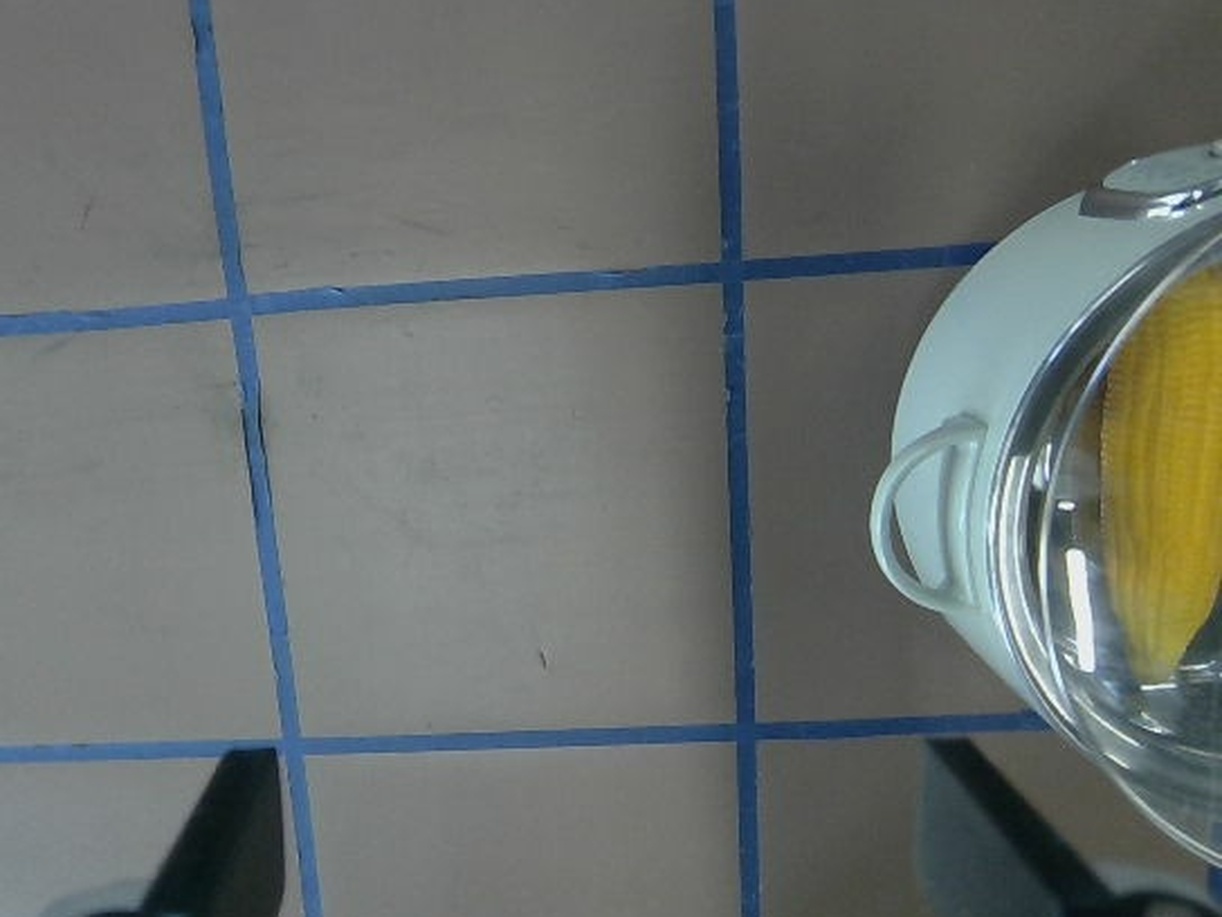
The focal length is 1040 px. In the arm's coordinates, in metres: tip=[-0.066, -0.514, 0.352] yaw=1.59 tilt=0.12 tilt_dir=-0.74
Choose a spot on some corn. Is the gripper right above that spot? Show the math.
Corn: at (1164, 380)
Spot straight below the gripper: (592, 374)
Offset right in the image ≈ 0.221 m
Offset up in the image ≈ 0.014 m
Image right, in the arm's axes = (cos(yaw), sin(yaw)) = (cos(1.59), sin(1.59)) = (-0.019, 1.000)
Image up, in the arm's axes = (-sin(yaw), cos(yaw)) = (-1.000, -0.019)
Move = offset right × image right + offset up × image up = 0.221 × (-0.019, 1.000) + 0.014 × (-1.000, -0.019) = (-0.018, 0.221) m
Goal = tip + move = (-0.066, -0.514) + (-0.018, 0.221) = (-0.084, -0.293) m
Length of the move = √((-0.018)² + 0.221²) = 0.222 m
Lined up (within 0.02 m)? 0.222 ≥ 0.02, so no
